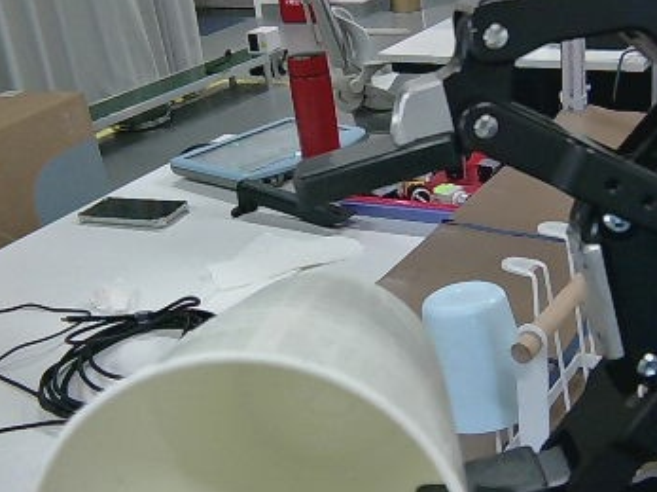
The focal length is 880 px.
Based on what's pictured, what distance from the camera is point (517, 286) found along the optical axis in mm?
904

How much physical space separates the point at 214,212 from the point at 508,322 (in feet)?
2.914

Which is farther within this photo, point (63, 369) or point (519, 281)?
point (63, 369)

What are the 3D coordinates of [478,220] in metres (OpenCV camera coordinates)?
(0.184, -0.031, 1.068)

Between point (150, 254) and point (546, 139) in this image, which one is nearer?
point (546, 139)

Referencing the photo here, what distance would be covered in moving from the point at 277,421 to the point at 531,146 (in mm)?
91

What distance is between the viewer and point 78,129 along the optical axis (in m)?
3.313

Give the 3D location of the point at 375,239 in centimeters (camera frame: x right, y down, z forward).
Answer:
(6.7, -0.9, 123.7)

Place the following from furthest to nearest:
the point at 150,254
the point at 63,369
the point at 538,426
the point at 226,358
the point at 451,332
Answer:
the point at 150,254 > the point at 63,369 > the point at 451,332 > the point at 538,426 > the point at 226,358

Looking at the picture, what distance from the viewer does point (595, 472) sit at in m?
0.211

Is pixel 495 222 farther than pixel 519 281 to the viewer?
Yes

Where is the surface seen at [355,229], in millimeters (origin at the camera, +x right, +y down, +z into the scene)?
(39, -23, 1272)

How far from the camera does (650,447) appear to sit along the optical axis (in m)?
0.202

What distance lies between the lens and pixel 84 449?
0.560 ft

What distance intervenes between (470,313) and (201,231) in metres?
0.829

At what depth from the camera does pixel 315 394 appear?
0.217 meters

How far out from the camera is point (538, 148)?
18.4cm

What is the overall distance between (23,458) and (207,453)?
2.476 ft

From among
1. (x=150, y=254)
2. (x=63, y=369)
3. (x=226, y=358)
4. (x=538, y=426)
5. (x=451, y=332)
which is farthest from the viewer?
(x=150, y=254)

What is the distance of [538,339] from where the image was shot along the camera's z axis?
0.490m

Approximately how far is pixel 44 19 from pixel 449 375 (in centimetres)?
390.3

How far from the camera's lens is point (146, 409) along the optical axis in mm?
185

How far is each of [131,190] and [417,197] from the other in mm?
530
